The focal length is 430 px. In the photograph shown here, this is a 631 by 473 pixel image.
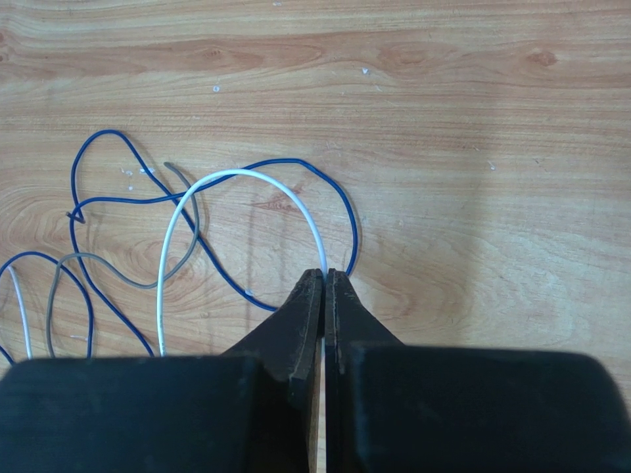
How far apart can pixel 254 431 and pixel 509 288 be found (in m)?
0.139

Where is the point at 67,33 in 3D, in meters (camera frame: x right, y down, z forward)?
(-0.129, -0.106, 0.221)

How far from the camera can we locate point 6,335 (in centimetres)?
25.4

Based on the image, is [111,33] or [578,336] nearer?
[578,336]

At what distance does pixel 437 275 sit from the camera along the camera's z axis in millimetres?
164

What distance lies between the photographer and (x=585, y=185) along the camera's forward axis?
14.5 centimetres

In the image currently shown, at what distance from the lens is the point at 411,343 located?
175 millimetres

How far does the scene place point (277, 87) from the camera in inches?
7.16

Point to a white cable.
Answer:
(233, 172)

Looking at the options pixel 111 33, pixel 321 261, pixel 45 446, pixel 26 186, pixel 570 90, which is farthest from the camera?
pixel 26 186

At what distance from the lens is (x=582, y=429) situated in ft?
0.099

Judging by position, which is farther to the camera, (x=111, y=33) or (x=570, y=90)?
(x=111, y=33)

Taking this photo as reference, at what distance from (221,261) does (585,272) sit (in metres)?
0.148

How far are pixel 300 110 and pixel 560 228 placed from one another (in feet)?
0.363

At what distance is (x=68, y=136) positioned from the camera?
0.225 metres

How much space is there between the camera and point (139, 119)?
208 millimetres

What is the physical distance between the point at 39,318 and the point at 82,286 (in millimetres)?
40

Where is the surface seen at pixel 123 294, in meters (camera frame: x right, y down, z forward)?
(-0.099, 0.030, 0.220)
